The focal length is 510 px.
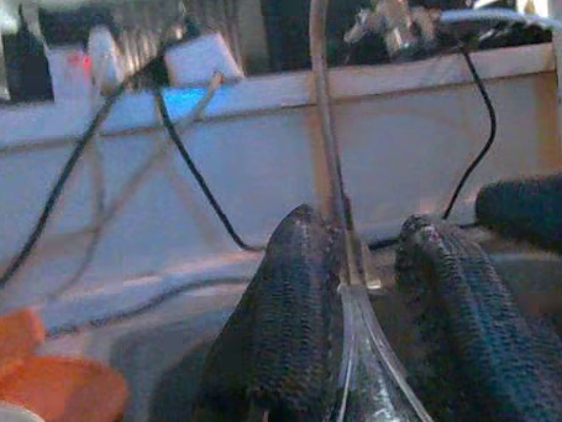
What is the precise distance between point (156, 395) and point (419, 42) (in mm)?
334

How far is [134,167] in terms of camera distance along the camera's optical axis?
20.55 inches

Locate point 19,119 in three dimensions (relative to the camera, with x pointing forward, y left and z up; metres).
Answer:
(0.490, 0.246, 0.087)

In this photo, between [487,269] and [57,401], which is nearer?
[487,269]

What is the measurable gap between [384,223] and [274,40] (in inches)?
10.71

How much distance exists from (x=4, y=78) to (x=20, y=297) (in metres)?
0.225

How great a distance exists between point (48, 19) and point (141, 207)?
226mm

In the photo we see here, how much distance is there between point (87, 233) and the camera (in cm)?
52.4

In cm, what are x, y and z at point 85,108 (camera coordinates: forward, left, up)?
(50.2, 18.9, 10.0)

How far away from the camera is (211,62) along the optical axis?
20.28 inches

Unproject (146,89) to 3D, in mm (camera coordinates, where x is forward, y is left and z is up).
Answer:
(515, 135, 123)

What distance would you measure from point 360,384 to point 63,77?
0.555 metres

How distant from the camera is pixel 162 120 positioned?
522 mm

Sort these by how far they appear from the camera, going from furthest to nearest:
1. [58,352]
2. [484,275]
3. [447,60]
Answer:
[447,60], [58,352], [484,275]

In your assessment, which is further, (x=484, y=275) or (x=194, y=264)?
(x=194, y=264)

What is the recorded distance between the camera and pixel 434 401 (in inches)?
2.56

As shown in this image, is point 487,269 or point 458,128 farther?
point 458,128

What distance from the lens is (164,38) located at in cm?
51.5

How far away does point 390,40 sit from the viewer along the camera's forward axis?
1.210 feet

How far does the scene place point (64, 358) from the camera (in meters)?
0.431

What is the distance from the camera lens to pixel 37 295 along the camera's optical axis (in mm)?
527

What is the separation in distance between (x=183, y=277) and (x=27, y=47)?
0.293 metres

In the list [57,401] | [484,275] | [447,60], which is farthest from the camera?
[447,60]
